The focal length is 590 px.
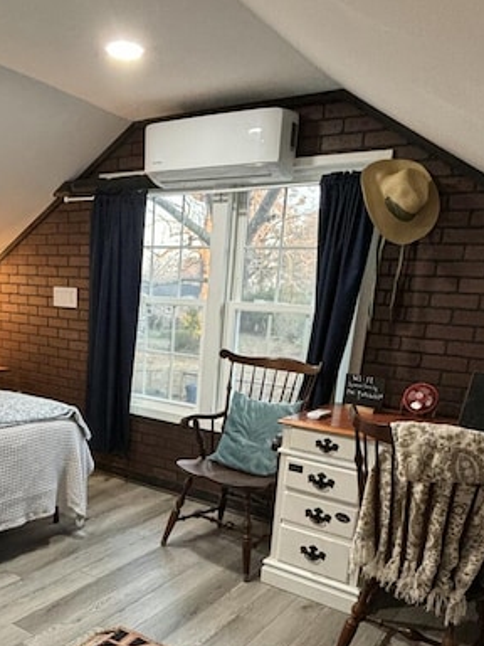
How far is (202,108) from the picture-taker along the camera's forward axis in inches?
148

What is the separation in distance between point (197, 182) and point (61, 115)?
902 mm

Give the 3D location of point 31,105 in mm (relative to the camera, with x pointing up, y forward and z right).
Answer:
(1154, 3605, -1200)

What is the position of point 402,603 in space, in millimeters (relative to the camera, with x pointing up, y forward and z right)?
(-991, 1996, 570)

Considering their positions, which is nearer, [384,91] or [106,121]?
[384,91]

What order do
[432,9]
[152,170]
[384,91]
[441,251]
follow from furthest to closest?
[152,170]
[441,251]
[384,91]
[432,9]

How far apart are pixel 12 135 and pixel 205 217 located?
1.24 meters

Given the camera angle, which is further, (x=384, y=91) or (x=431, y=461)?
(x=384, y=91)

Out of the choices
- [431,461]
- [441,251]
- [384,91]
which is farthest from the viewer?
[441,251]

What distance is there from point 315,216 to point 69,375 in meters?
2.11

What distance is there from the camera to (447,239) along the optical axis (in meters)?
3.05

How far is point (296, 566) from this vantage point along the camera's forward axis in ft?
8.77

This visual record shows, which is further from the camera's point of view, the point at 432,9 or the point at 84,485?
the point at 84,485

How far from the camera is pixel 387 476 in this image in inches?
78.8

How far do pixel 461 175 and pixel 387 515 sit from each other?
173 cm

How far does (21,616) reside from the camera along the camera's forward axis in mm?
2164

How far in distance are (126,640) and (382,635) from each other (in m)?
1.07

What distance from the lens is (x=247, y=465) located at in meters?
3.02

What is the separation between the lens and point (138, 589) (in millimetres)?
2503

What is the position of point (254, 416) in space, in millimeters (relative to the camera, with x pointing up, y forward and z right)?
(-520, 3165, 63)

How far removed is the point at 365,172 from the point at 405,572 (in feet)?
5.78

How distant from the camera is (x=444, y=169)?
122 inches

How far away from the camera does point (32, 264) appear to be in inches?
181
